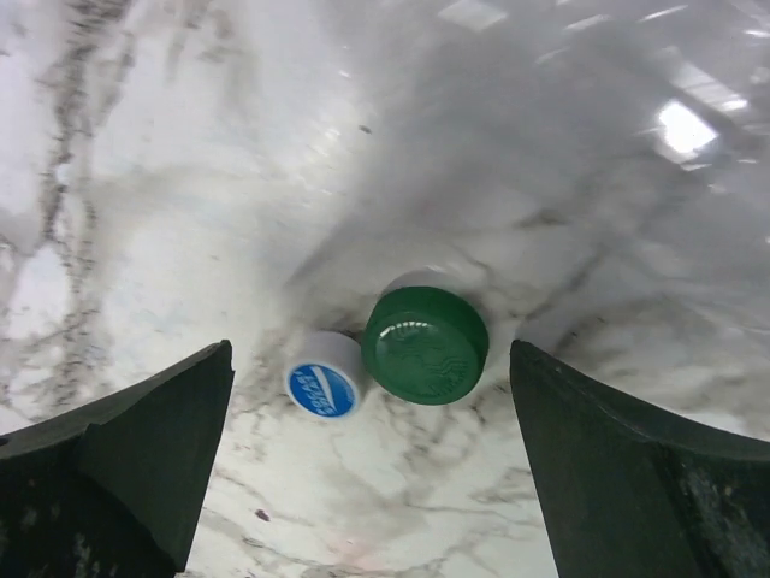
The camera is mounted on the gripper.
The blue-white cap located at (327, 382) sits 2.1 centimetres from the gripper's fingertips.
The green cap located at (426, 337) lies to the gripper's right.
